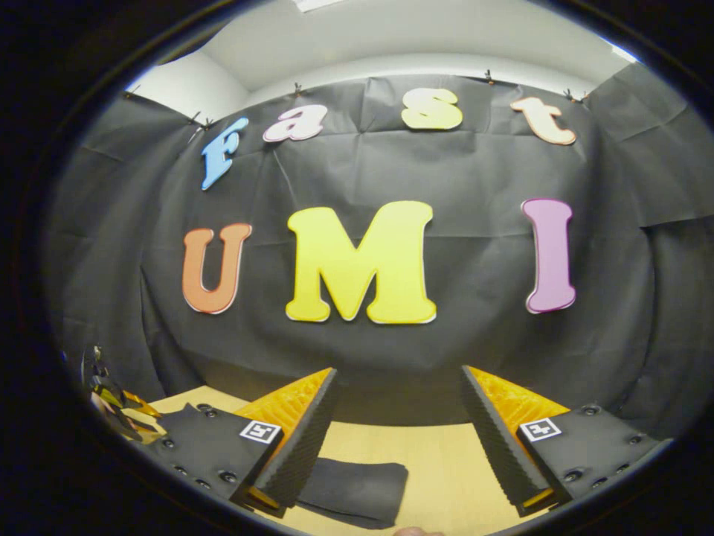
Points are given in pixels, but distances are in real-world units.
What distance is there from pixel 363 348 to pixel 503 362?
36.4 centimetres

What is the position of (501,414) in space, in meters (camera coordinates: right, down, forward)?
(0.060, 0.074, 0.073)

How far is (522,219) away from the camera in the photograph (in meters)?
0.508

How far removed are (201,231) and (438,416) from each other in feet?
3.353

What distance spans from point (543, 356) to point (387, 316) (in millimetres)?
452

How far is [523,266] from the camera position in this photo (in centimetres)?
48.8

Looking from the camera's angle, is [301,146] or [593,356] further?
[301,146]

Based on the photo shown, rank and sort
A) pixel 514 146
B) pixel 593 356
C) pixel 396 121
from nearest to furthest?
pixel 593 356
pixel 514 146
pixel 396 121

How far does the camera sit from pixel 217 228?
2.441ft

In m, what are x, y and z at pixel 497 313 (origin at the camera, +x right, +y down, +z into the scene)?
(0.334, 0.126, 0.495)

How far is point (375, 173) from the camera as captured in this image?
0.650 metres

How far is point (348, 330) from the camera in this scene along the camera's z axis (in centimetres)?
56.5

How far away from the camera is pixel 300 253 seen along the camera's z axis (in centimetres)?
63.0

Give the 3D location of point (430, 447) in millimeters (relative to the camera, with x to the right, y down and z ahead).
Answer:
(150, 488, 400)

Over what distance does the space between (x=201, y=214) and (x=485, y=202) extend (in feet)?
3.219

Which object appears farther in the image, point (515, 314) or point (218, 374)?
point (218, 374)

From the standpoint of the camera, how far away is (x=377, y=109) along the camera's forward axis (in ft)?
2.377

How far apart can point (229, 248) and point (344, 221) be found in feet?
1.292

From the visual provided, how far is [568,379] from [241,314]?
977mm

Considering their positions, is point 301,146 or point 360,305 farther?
point 301,146

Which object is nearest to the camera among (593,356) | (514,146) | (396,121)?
(593,356)

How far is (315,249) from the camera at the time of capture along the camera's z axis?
0.623 meters

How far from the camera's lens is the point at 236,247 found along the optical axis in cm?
69.1
